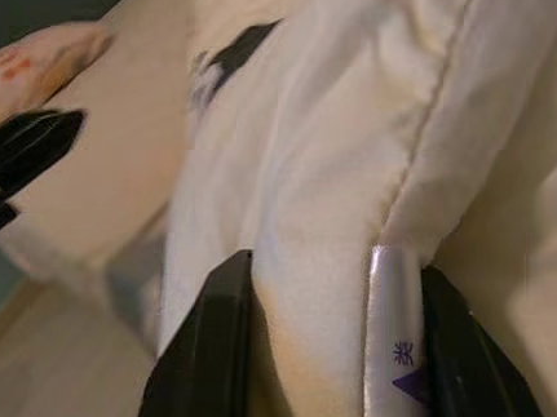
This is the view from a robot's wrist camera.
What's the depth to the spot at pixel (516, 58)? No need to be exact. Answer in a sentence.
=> The range from the camera to the spot at pixel (516, 58) is 0.09 m.
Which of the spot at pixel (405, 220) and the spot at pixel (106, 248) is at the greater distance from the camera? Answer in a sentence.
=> When the spot at pixel (405, 220) and the spot at pixel (106, 248) are compared by camera distance, the farther is the spot at pixel (106, 248).
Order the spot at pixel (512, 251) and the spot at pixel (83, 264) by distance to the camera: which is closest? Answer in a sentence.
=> Of the spot at pixel (512, 251) and the spot at pixel (83, 264), the one in front from the camera's view is the spot at pixel (512, 251).
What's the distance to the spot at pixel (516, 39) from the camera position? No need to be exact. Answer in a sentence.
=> The distance between the camera and the spot at pixel (516, 39) comes out to 0.09 m.
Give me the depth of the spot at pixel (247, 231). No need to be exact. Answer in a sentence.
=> The range from the camera to the spot at pixel (247, 231) is 0.13 m.
